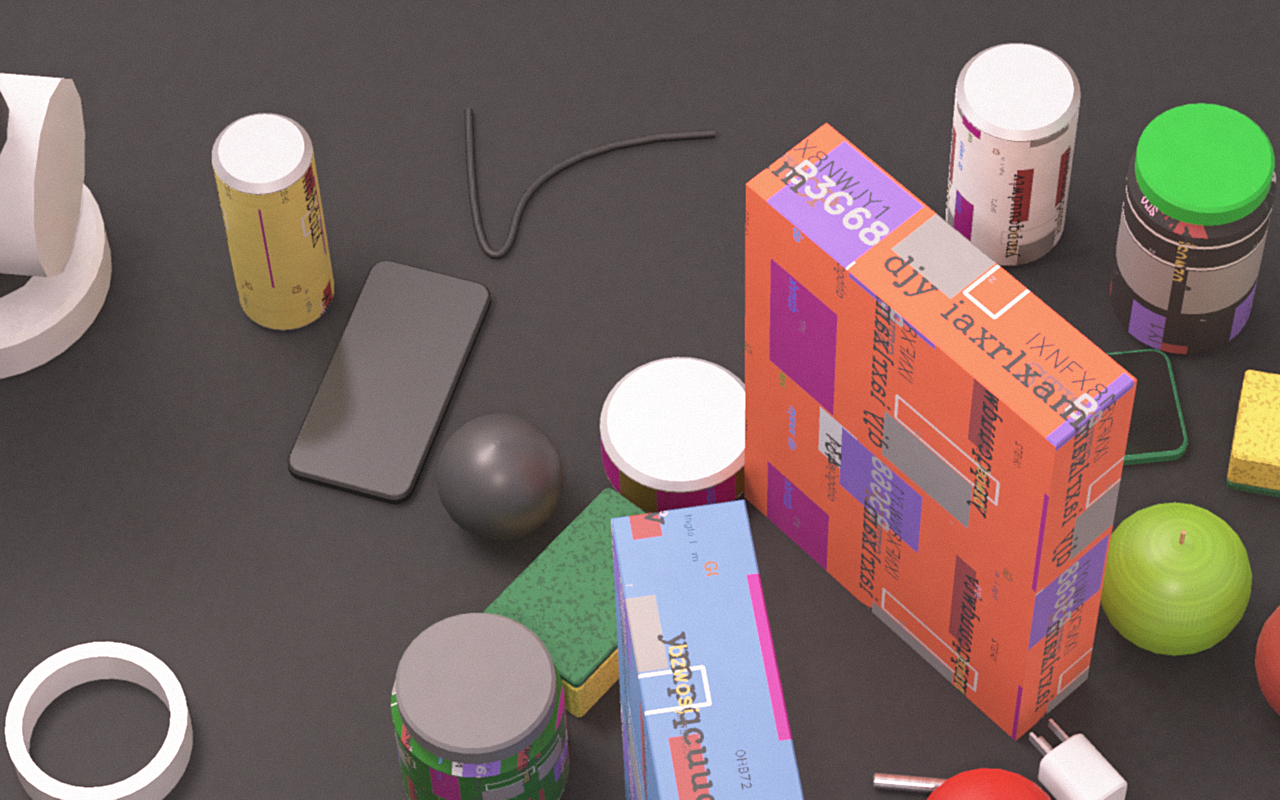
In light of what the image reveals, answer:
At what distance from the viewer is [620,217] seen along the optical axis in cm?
205.8

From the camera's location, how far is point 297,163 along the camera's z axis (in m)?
1.92

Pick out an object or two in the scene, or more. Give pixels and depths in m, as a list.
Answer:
- phone (389, 382): 1.990 m

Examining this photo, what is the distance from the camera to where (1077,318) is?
2.01m

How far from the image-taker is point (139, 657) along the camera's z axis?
74.06 inches

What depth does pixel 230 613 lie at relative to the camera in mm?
1922

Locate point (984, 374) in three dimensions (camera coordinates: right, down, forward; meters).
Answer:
(0.156, -0.012, 1.659)

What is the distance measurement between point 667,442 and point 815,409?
0.460 feet

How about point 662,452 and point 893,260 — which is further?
point 662,452

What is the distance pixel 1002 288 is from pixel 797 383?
162mm

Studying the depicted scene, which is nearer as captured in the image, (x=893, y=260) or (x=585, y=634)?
(x=893, y=260)

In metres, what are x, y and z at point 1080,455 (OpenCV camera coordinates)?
(0.200, 0.025, 1.667)

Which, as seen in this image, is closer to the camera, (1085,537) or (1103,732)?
(1085,537)

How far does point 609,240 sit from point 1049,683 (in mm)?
380

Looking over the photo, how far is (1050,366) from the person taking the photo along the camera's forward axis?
65.36 inches

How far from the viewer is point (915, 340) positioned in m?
1.68

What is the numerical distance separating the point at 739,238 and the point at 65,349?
0.38m

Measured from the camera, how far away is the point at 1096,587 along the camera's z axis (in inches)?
71.05
